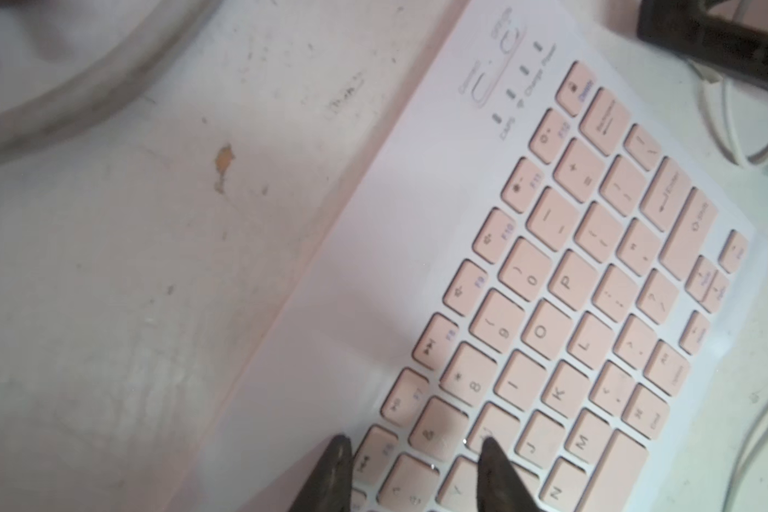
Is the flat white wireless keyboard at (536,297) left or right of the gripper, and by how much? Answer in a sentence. The arm's lateral step to align the jaws with the flat white wireless keyboard at (536,297) is 40 millimeters right.
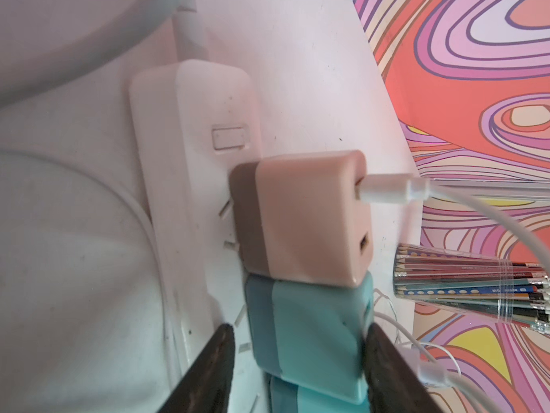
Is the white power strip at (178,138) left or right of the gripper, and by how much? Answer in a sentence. The arm's lateral step to align the jaws with the white power strip at (178,138) is 38 millimeters left.
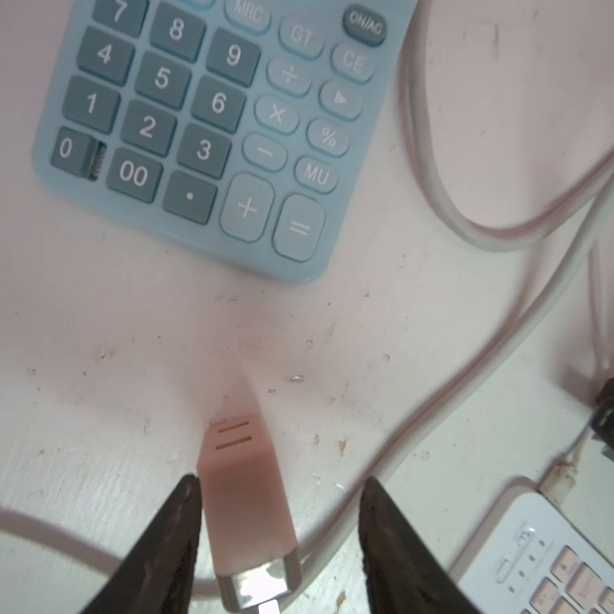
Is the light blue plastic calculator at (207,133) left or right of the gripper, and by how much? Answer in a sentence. The arm's lateral step to align the jaws with the light blue plastic calculator at (207,133) is 25 millimeters left.
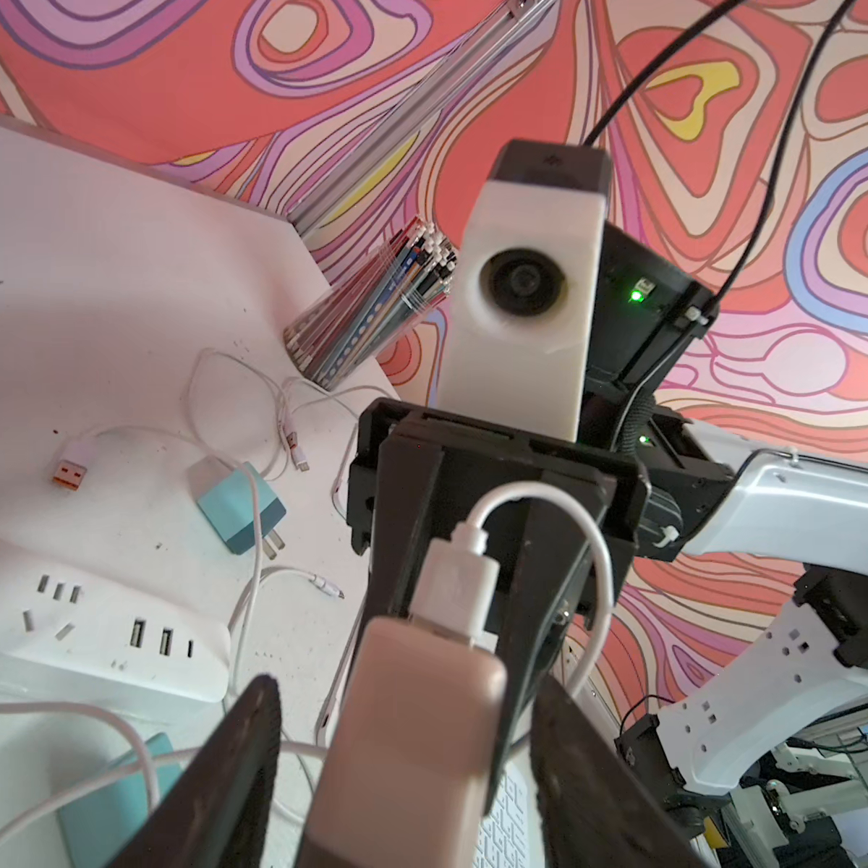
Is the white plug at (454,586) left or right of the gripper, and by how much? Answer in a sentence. The arm's lateral step to align the jaws with the white plug at (454,586) is 11 millimeters right.
